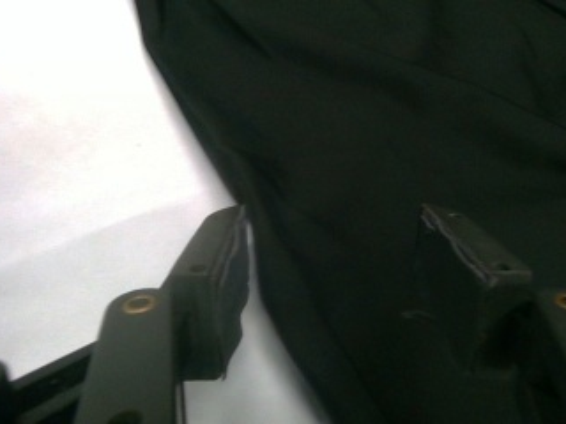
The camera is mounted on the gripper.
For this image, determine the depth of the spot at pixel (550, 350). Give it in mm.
56

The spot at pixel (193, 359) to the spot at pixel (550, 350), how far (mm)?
58

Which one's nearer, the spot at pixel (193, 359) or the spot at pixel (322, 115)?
spot at pixel (193, 359)

